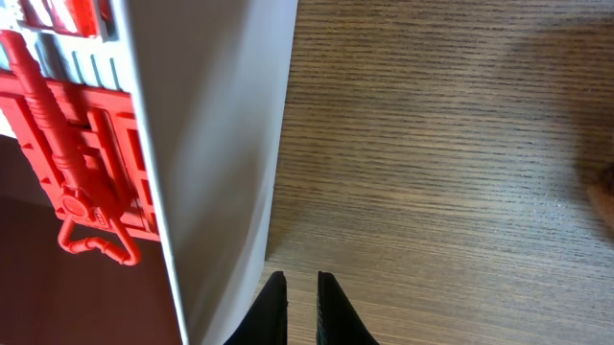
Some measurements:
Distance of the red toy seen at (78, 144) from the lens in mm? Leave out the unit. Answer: 67
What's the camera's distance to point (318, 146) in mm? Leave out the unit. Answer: 142
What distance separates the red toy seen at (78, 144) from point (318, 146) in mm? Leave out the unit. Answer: 94
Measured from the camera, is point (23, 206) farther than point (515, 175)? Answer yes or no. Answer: Yes.
